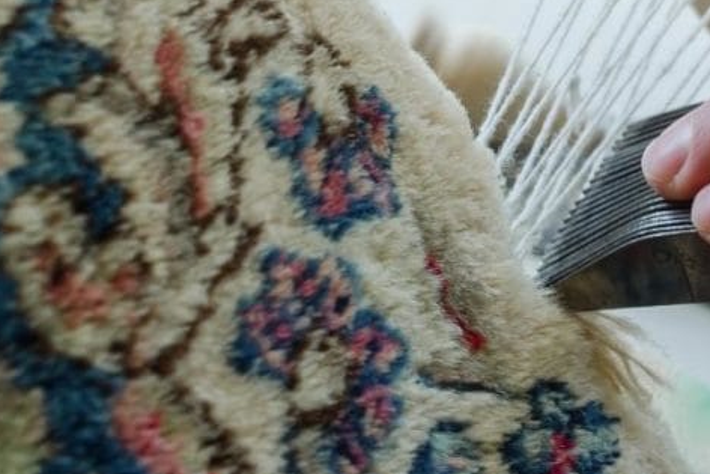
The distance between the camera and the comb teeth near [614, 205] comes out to 44 cm.
